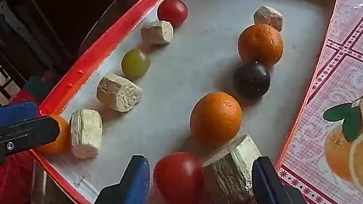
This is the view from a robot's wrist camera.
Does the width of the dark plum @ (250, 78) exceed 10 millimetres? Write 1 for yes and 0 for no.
1
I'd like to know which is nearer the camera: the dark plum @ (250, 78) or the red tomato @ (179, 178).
In this photo, of the dark plum @ (250, 78) and the red tomato @ (179, 178), the one closer to the camera is the red tomato.
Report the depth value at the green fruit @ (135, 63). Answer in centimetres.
The distance from the camera to the green fruit @ (135, 63) is 24.3 centimetres.
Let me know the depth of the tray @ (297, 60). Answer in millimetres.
Seen from the camera, the tray @ (297, 60) lies at a depth of 217 millimetres.
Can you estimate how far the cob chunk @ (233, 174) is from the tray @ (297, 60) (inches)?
The actual distance between the tray @ (297, 60) and the cob chunk @ (233, 174) is close to 4.8 inches.
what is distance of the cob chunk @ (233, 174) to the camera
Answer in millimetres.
Relative to the camera, the cob chunk @ (233, 174) sits at a depth of 138 millimetres.
